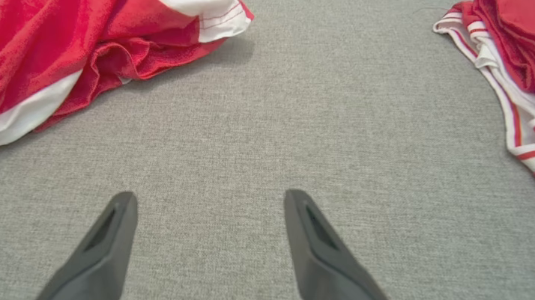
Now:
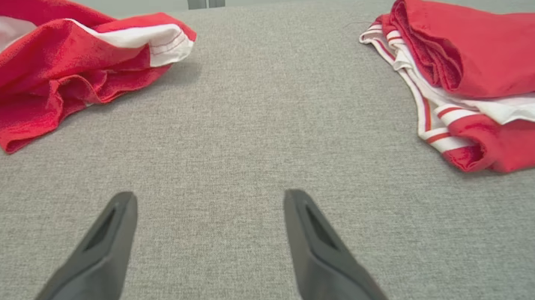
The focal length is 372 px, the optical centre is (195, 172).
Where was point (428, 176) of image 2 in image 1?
[518, 199]
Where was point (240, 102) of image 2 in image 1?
[297, 92]
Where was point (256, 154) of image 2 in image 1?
[316, 156]
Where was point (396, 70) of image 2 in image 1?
[477, 68]
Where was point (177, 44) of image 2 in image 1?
[233, 16]
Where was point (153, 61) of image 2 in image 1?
[203, 36]
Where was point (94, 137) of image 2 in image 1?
[130, 120]
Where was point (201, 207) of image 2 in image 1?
[251, 215]
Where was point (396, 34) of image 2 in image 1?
[480, 26]
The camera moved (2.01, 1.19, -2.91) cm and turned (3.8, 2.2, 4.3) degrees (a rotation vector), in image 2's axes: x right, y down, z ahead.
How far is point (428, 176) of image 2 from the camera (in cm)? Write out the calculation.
In image 1: (518, 199)
Lens distortion: too large to triangulate
Depth ≈ 21.7 cm
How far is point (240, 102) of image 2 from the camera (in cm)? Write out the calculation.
In image 1: (297, 92)
Lens distortion: small
Corrected for the turn = (297, 92) rotated by (-3.8, -2.2, -4.3) degrees = (275, 111)
Shift in x = 275 − 240 = 35 px
Pixels from centre = 275 − 195 = 80 px
Depth = (focal length × move right − pixels from centre × move ahead) ÷ shift = (372 × 2.01 − 80 × (-2.91)) ÷ 35 = (747.72 − (-232.8)) ÷ 35 = 980.52 ÷ 35 = 28.0 cm
